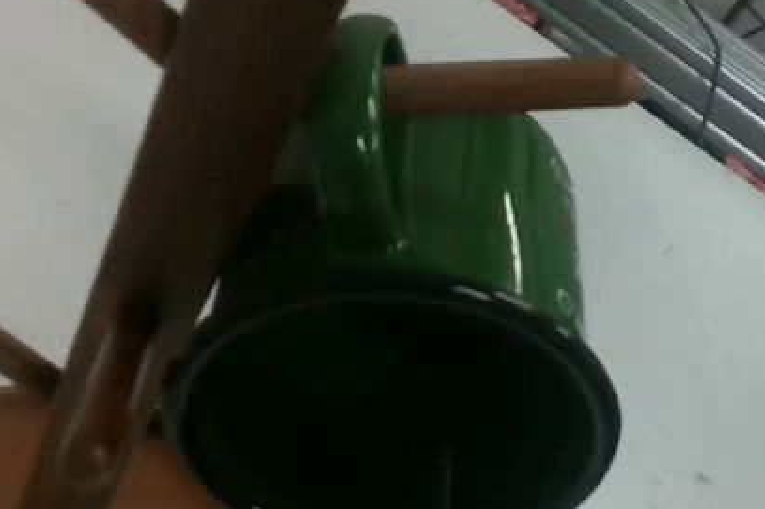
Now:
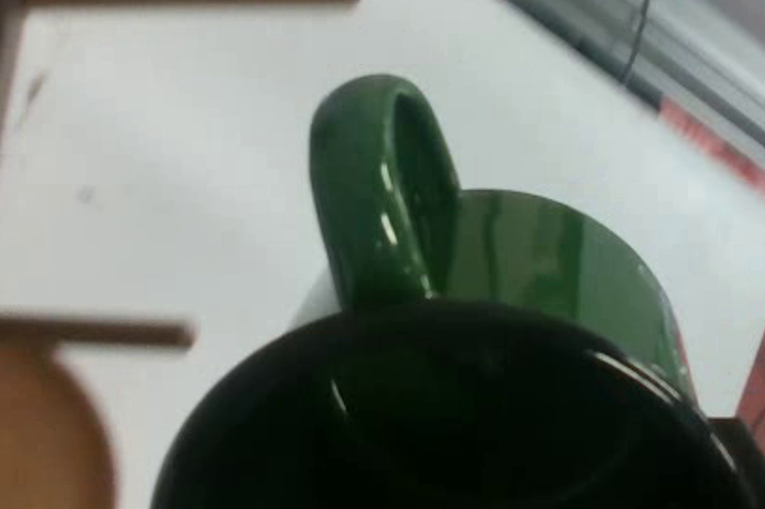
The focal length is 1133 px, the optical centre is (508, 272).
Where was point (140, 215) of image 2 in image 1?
hidden
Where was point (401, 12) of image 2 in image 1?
hidden
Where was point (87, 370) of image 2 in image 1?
hidden
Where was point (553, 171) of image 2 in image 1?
[646, 239]
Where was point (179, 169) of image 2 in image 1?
hidden
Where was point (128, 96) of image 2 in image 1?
hidden
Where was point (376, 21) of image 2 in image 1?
hidden
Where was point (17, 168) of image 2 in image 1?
hidden
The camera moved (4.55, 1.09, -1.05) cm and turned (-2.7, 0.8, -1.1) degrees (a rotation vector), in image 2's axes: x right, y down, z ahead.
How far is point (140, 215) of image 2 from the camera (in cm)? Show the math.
Match in image 1: hidden, so can't triangulate
Depth by eye ≈ 52.7 cm
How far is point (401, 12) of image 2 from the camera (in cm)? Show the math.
Match in image 1: hidden, so can't triangulate
Depth by eye ≈ 69.3 cm
